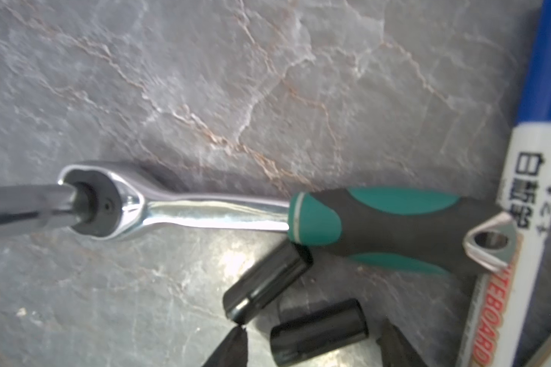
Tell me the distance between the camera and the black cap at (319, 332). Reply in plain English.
From the viewpoint of this photo, the black cap at (319, 332) is 9.1 centimeters away.
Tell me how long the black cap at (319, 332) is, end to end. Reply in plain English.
Measured end to end, the black cap at (319, 332) is approximately 3.7 centimeters.
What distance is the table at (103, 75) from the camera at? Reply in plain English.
The range from the camera to the table at (103, 75) is 10.0 centimeters.
